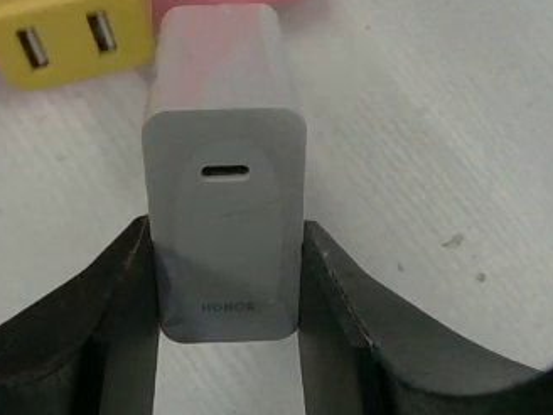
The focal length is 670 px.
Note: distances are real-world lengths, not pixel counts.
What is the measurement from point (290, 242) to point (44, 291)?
15.1 cm

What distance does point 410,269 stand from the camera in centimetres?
23.5

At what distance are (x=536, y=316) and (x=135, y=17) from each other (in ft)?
0.542

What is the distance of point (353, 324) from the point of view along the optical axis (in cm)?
8.9

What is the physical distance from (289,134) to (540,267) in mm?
155

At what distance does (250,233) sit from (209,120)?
0.076ft

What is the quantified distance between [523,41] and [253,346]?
0.465ft

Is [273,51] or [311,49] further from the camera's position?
[311,49]

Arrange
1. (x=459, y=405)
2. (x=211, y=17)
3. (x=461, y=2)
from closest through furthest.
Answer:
1. (x=459, y=405)
2. (x=211, y=17)
3. (x=461, y=2)

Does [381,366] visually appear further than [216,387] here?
No

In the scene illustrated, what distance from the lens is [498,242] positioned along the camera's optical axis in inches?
9.19

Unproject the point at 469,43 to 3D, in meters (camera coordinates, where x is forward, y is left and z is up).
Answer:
(0.230, -0.067, 0.057)

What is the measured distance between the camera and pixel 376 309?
0.095 m

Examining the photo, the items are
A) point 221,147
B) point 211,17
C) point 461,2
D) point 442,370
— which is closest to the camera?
point 442,370

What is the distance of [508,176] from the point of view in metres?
0.232

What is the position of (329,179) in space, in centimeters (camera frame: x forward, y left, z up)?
(23.5, -1.8, 1.0)

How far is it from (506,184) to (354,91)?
61mm

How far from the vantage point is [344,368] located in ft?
0.284

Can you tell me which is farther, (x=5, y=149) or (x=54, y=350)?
(x=5, y=149)

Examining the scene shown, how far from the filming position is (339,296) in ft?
0.329

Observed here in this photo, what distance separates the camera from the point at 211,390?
0.242 metres

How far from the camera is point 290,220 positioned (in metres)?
0.120

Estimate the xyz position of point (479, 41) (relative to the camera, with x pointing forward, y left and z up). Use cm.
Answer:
(23.0, -7.0, 5.8)
